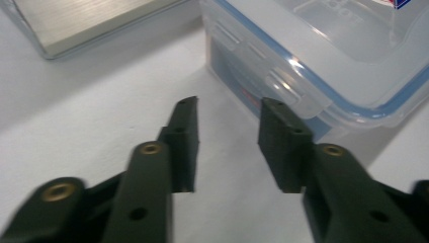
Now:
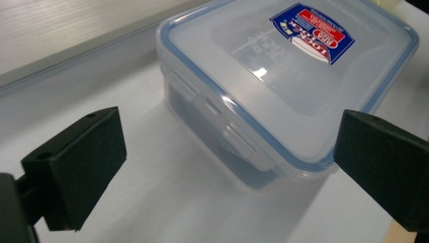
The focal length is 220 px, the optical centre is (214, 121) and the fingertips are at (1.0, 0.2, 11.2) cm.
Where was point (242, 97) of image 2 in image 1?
[288, 41]
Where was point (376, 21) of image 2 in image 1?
out of view
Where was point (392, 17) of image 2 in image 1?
out of view
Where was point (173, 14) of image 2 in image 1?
out of view
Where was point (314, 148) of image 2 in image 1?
[371, 95]
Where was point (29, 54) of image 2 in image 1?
[87, 21]
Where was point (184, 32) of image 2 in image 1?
out of view
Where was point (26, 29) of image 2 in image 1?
[85, 1]
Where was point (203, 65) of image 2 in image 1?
[247, 14]
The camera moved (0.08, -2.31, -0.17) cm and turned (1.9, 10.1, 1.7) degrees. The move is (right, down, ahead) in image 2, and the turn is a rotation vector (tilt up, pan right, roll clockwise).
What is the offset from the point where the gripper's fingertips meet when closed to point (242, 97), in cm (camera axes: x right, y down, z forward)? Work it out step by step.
Same point in image 1: (288, 41)
Lens distortion: small
Without the rotation = (288, 41) rotated by (-1.9, -10.1, -1.7) degrees = (244, 51)
Disparity in y = 51 - 97 = -46 px
Pixels from centre = 51 - 121 = -70 px
Depth = (focal length · move down - pixels from centre · move ahead) / disparity = (220 · (-2.31) - (-70) · (-0.17)) / (-46) = (-508.2 - 11.9) / (-46) = -520.1 / (-46) = 11.3 cm
Right of the camera = (x - centre x) · depth / focal length = (242 - 214) · 11.3 / 220 = 1.4 cm
Down from the camera = (y - centre y) · depth / focal length = (97 - 121) · 11.3 / 220 = -1.2 cm
Offset = (right, down, depth) - fingertips = (1.4, -1.2, 11.3) - (1.0, 0.2, 11.2) = (0.4, -1.4, 0.1) cm
Would closing now pinch that exact spot? maybe
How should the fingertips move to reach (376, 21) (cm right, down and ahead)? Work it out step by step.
Same point in image 1: out of view, so can't triangulate
Depth by eye ≈ 18.5 cm
Right of the camera ≈ 13.8 cm
Down from the camera ≈ -8.5 cm
Offset = (right, down, depth) - fingertips = (13.8, -8.5, 18.5) - (1.0, 0.2, 11.2) = (12.8, -8.7, 7.3) cm
Would closing now pinch that exact spot? no
